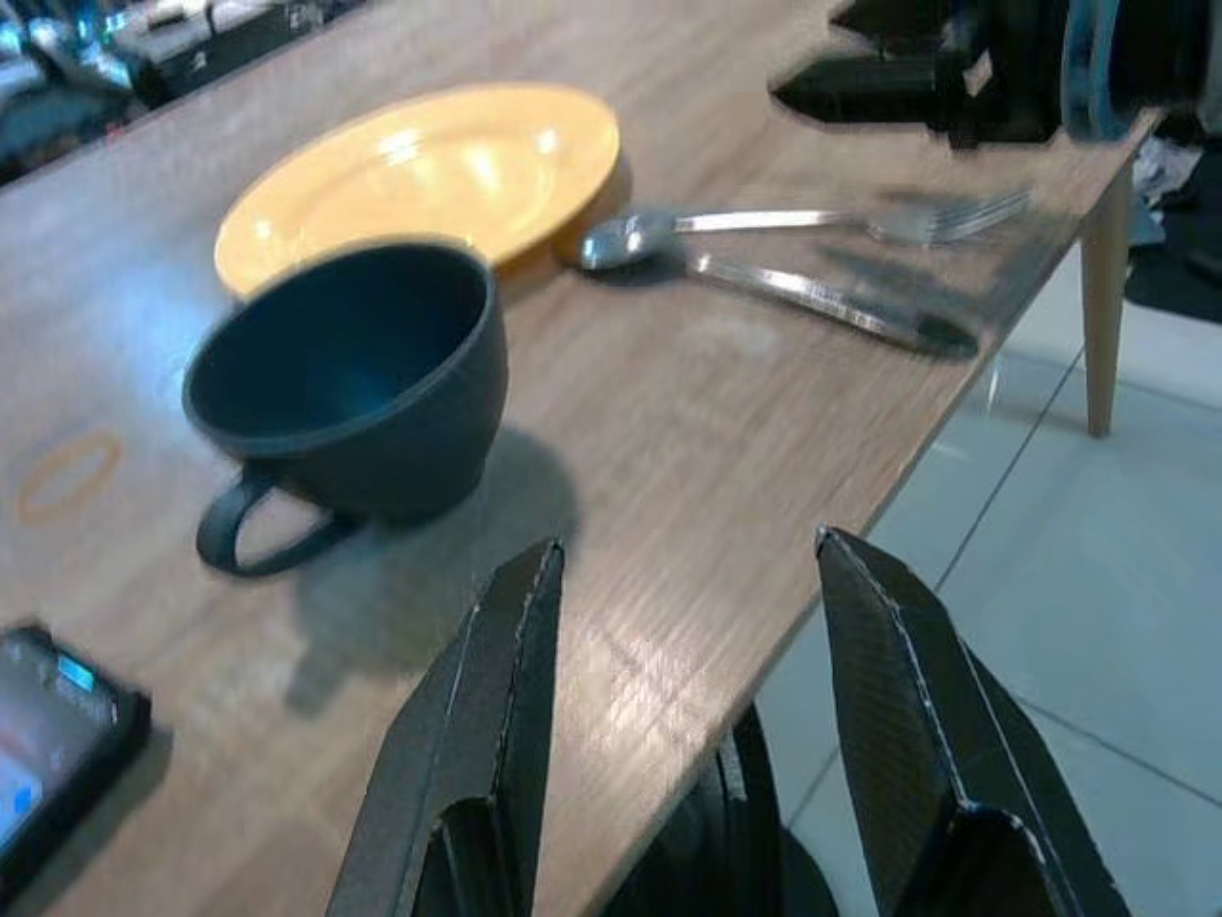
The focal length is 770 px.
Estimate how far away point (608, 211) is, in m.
0.36
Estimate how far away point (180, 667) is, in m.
0.23
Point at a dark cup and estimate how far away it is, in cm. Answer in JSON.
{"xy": [354, 386], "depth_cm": 26.5}
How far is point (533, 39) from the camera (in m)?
0.55
